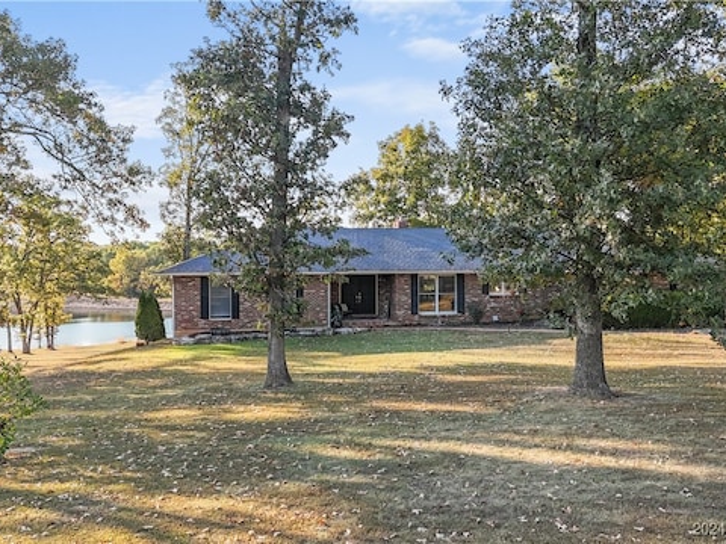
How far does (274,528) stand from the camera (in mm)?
5120

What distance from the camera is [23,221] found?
16329 mm

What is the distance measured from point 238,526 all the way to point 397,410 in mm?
4753

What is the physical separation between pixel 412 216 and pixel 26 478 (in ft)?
108

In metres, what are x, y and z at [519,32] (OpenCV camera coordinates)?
(2.41, -3.68, 9.88)

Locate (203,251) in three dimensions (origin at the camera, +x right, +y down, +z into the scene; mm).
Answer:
(-2997, -385, 12373)

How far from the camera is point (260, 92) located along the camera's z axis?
11587mm

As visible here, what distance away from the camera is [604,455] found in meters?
6.72

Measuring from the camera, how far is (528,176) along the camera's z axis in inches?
370

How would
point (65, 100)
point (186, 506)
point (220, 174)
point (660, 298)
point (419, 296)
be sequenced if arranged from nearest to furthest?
1. point (186, 506)
2. point (660, 298)
3. point (220, 174)
4. point (65, 100)
5. point (419, 296)

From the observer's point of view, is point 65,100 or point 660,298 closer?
point 660,298

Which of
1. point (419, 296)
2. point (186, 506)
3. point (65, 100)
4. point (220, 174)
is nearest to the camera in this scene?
point (186, 506)

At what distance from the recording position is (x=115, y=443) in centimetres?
832

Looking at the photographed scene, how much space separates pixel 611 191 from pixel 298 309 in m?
6.09

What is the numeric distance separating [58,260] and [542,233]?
24008 millimetres

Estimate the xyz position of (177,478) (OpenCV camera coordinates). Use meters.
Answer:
(-1.86, 2.08, 6.63)

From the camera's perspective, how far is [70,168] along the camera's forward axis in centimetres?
1651

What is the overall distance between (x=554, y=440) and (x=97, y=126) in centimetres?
1348

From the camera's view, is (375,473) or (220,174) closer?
(375,473)

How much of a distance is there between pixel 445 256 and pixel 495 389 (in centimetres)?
256

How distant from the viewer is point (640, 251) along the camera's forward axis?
8.64m

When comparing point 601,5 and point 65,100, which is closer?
point 601,5

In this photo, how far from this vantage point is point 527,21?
975 centimetres
